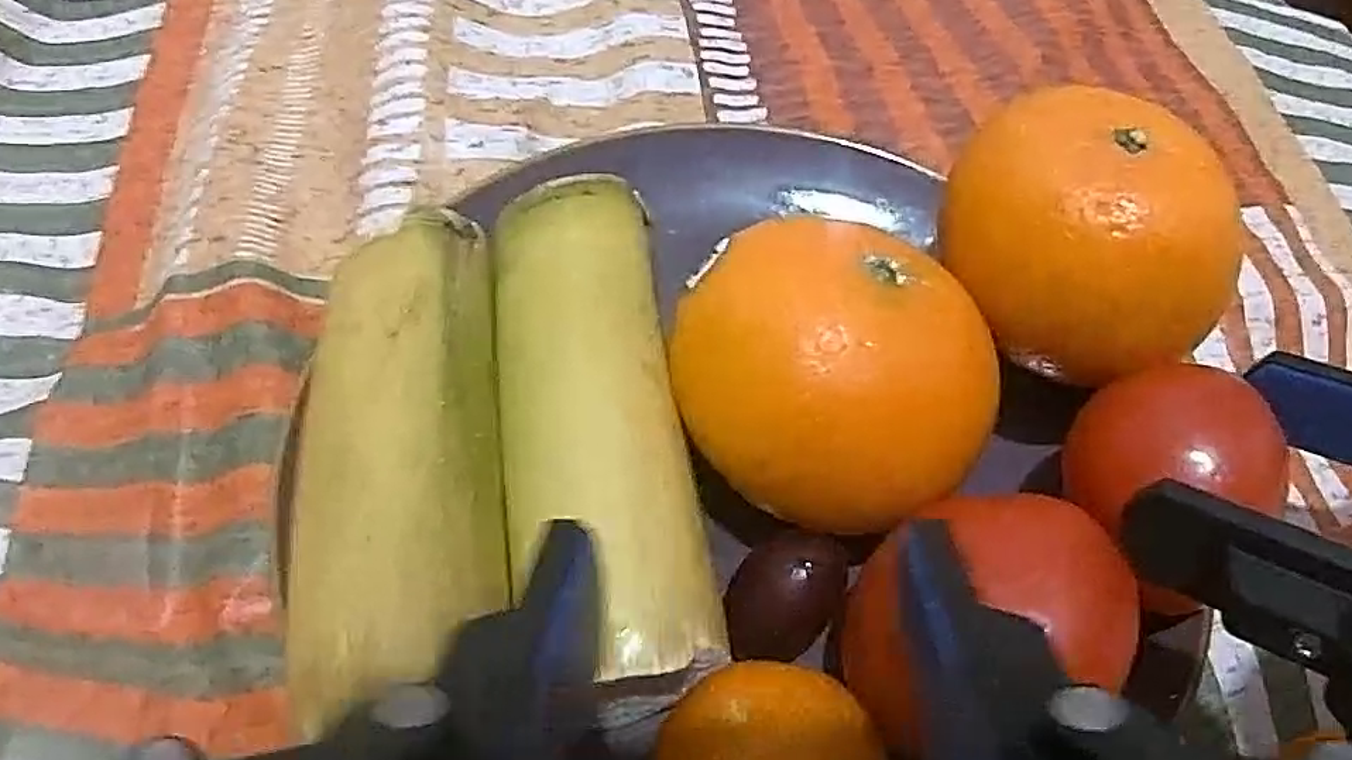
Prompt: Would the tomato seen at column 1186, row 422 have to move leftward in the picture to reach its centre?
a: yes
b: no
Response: a

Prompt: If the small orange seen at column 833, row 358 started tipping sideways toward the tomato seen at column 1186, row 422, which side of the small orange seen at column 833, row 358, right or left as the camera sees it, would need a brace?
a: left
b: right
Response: b

